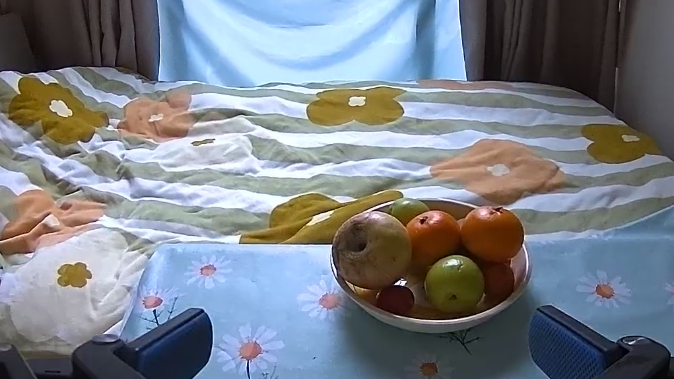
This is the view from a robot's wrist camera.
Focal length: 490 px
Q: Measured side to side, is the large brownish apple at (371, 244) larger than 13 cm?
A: no
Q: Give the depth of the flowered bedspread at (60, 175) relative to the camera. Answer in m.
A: 1.026 m
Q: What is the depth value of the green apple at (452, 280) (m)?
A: 0.427 m
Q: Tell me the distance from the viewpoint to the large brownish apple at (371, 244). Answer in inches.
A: 16.8 in
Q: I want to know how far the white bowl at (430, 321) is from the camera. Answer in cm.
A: 40.2 cm
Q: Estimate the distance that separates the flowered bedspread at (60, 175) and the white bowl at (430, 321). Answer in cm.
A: 102.8 cm
